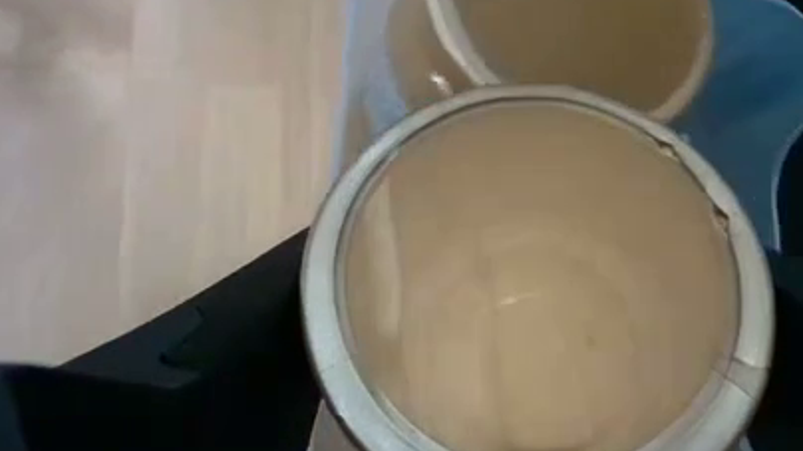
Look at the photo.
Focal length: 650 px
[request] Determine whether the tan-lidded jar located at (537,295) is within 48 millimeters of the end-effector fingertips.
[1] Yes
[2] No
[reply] [1] Yes
